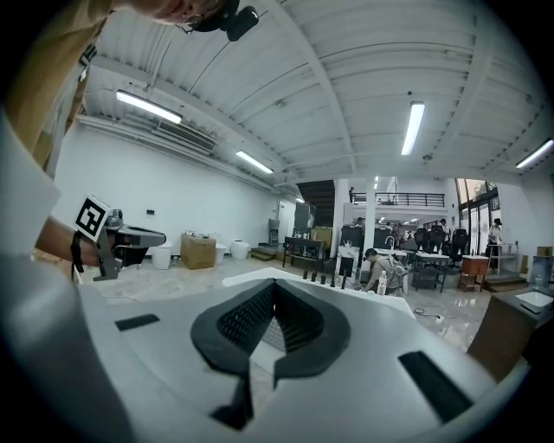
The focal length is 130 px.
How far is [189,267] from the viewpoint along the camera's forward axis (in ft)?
7.49

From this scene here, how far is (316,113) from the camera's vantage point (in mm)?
1653

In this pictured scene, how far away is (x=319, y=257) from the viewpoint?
3041 millimetres

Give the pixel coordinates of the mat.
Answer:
[274, 333]

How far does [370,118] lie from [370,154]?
3.576 feet

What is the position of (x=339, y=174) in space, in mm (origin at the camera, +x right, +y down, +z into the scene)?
(1691, -1116, 3255)

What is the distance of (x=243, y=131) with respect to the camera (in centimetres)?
214.9

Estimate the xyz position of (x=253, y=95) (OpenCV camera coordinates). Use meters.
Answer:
(-0.335, -1.676, 1.428)

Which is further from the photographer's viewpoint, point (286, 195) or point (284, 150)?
point (286, 195)

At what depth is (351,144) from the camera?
220.6 centimetres

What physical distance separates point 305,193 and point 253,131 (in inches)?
113.56

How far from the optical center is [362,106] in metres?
1.31

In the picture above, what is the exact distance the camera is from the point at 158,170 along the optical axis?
230.7 centimetres

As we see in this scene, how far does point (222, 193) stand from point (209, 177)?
1.916 ft

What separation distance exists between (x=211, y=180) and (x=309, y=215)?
302.8cm

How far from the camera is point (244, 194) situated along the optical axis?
13.999 feet

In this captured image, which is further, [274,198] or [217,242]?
[274,198]

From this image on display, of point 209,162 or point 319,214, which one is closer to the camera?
point 209,162
